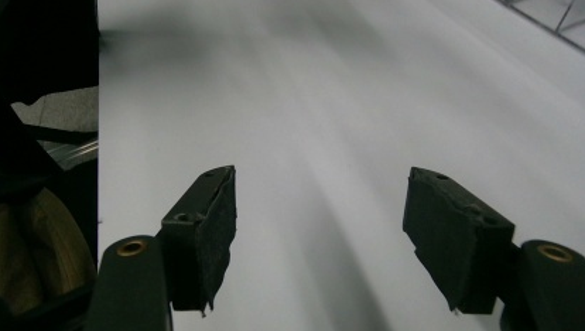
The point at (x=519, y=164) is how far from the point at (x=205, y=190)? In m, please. 0.158
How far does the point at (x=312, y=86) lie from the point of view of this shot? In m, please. 0.220
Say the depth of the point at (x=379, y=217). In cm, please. 15.7
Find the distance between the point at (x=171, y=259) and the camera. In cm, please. 6.9
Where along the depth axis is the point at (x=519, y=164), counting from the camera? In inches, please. 6.2
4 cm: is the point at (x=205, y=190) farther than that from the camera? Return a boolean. true
